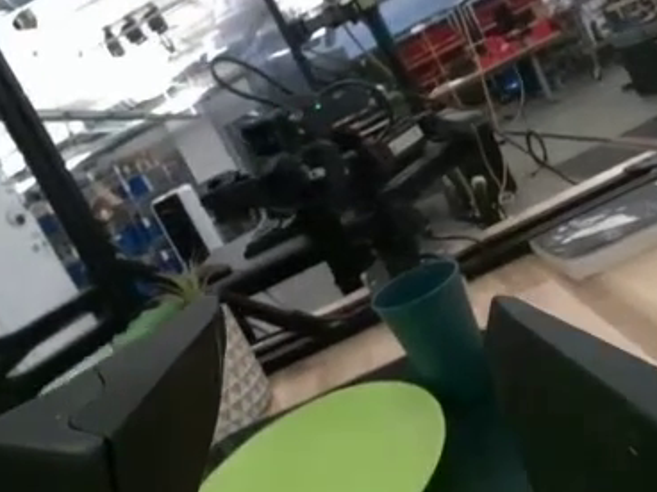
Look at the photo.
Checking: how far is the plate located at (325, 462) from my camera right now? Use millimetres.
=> 498 mm or so.
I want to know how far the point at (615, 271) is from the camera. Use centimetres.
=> It's about 58.5 cm away.
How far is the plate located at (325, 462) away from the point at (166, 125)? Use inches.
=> I'd say 182.1 in.
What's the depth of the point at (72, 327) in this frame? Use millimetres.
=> I'd say 815 mm.
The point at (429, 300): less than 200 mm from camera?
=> no
